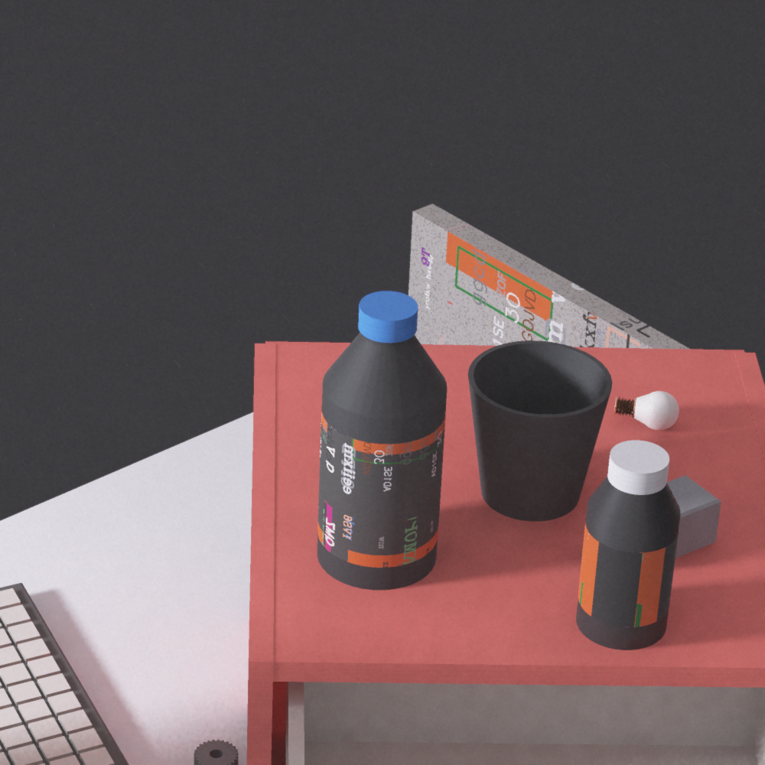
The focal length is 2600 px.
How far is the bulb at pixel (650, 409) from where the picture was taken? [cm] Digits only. 151
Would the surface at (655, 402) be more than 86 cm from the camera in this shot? yes
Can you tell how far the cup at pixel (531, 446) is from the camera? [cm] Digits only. 141
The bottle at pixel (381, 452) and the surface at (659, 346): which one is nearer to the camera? bottle at pixel (381, 452)
